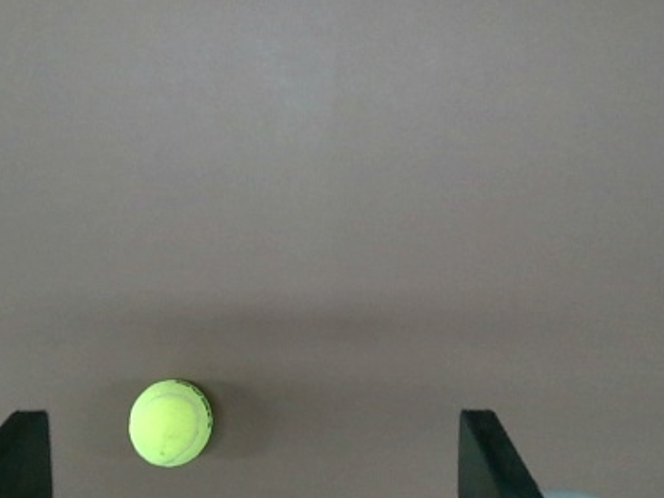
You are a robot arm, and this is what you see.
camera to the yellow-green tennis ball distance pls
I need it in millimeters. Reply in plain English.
Looks like 547 millimetres.
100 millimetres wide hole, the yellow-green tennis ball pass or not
Yes
